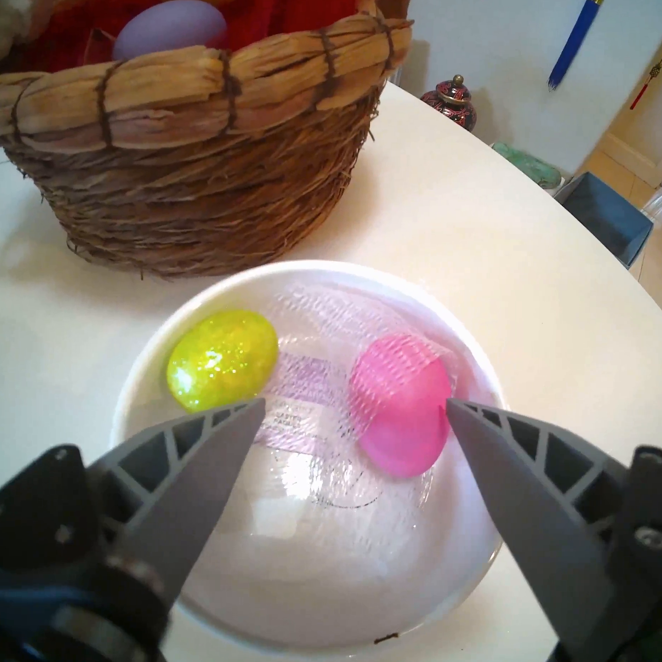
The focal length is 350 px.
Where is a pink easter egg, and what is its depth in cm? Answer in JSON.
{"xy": [400, 403], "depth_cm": 12.2}
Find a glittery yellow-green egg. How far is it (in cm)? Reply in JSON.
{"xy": [222, 374], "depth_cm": 11.8}
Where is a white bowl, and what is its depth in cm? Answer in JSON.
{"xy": [129, 403], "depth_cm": 10.7}
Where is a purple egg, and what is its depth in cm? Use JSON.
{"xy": [169, 27], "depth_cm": 11.9}
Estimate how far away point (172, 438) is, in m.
0.080
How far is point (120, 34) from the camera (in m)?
0.119
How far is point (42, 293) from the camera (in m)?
0.177
